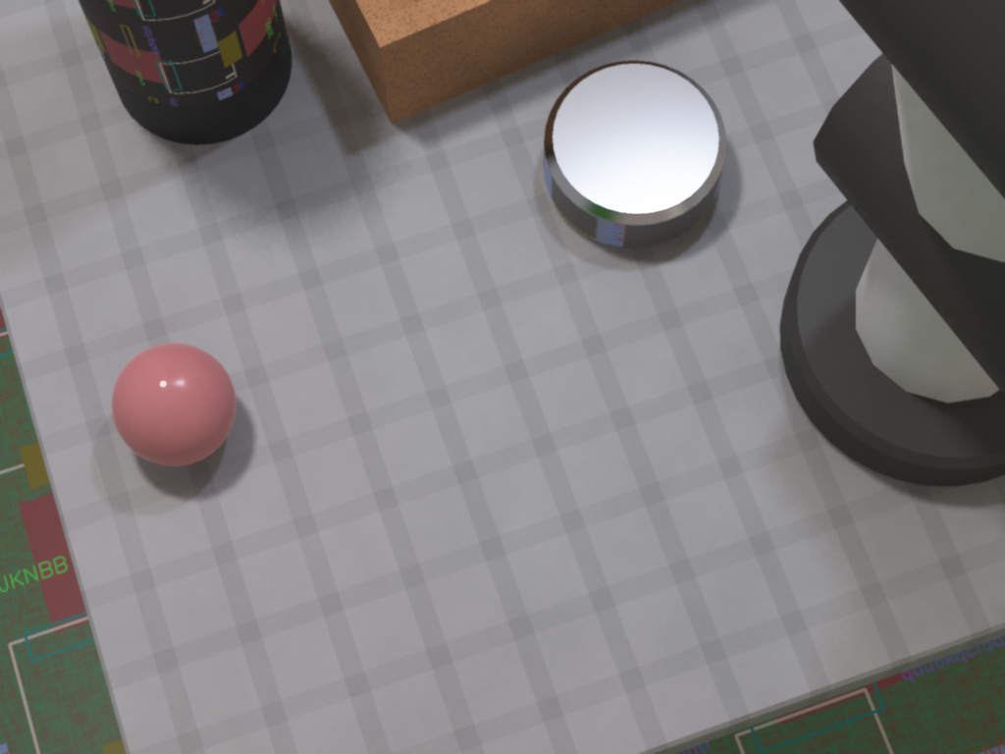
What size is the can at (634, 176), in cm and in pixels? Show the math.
Real size ≈ 8.9 cm
Endpoints: (634, 60), (634, 247)
Size in pixels = 247 - 60 = 187 px
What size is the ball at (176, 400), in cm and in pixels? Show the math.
Real size ≈ 5.4 cm
Endpoints: (130, 448), (217, 360)
Size in pixels = sqrt((217 - 130)^2 + (448 - 360)^2) = 124 px
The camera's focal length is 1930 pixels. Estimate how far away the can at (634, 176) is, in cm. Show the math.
Depth = focal length * real size / size in pixels = 1930 * 8.9 / 187 = 91.9 cm
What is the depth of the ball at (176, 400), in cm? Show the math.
Depth = focal length * real size / size in pixels = 1930 * 5.4 / 124 = 84.0 cm
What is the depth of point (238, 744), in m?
0.838
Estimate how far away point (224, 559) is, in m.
0.866
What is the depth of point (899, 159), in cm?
70.7
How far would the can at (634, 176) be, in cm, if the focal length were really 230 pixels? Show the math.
Depth = focal length * real size / size in pixels = 230 * 8.9 / 187 = 10.9 cm
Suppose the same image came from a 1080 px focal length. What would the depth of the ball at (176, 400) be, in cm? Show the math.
Depth = focal length * real size / size in pixels = 1080 * 5.4 / 124 = 47.0 cm
